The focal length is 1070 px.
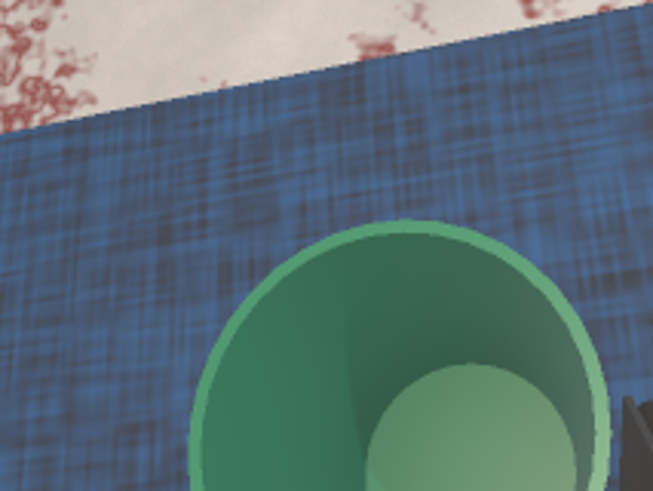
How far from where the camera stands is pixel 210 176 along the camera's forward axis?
35.5 centimetres

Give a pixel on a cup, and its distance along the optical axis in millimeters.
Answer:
(400, 446), 301 millimeters

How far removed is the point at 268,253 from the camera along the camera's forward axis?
33.8cm

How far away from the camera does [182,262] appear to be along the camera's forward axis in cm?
34.8

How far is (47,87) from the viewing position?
1.285 feet
